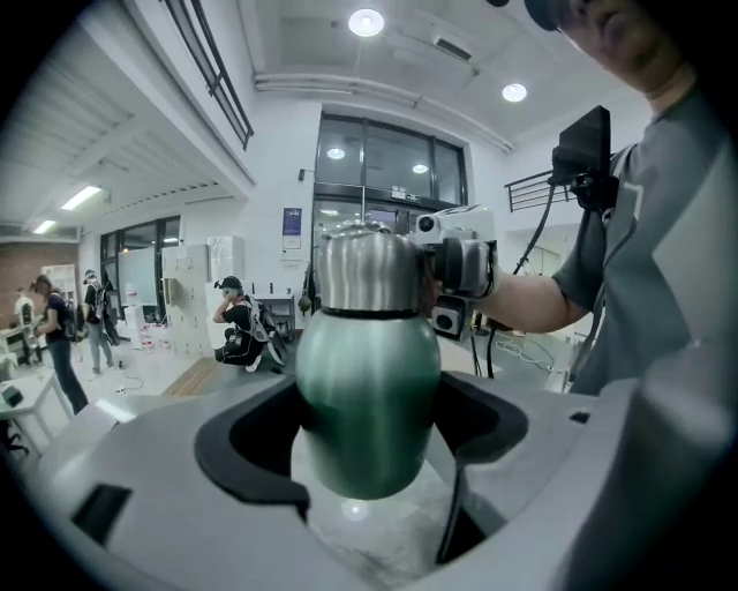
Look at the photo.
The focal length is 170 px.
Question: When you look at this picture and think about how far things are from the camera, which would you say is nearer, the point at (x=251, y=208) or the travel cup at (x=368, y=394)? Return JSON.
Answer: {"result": "travel cup at (x=368, y=394)"}

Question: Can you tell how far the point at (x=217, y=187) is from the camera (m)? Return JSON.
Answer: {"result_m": 2.18}

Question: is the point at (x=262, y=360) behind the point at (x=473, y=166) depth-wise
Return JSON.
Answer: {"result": false}

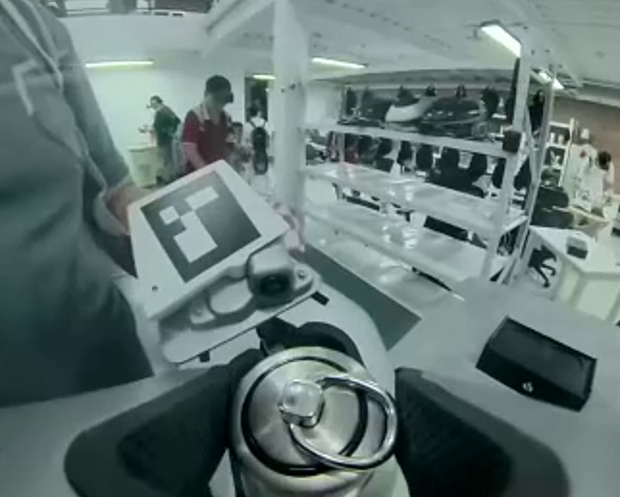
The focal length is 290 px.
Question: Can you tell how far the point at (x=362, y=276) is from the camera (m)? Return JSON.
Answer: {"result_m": 2.83}

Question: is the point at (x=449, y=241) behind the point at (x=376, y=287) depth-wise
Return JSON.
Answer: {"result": false}

